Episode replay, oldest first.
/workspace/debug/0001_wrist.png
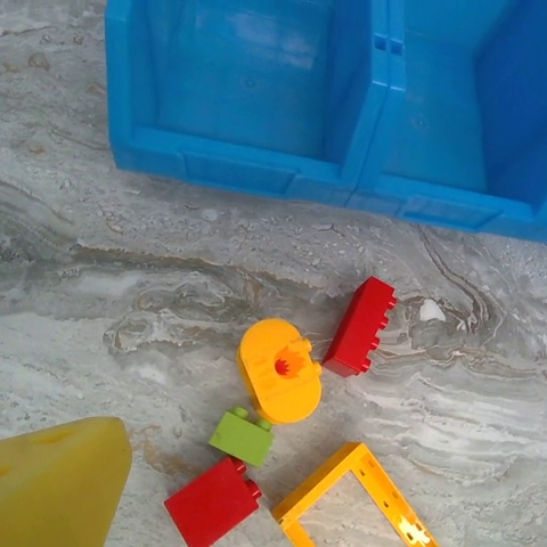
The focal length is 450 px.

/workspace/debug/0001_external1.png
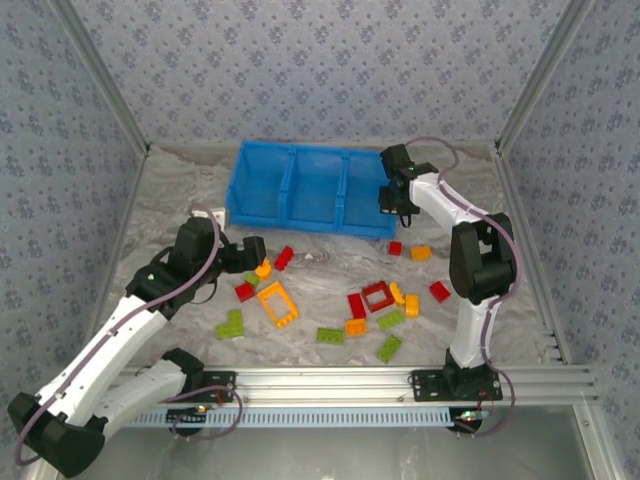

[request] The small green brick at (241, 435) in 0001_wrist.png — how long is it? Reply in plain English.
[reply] Taking its longest dimension, the small green brick at (241, 435) in 0001_wrist.png measures about 0.032 metres.
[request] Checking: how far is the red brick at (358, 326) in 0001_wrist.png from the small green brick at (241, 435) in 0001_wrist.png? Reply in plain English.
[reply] The distance separating the red brick at (358, 326) in 0001_wrist.png and the small green brick at (241, 435) in 0001_wrist.png is roughly 0.096 metres.
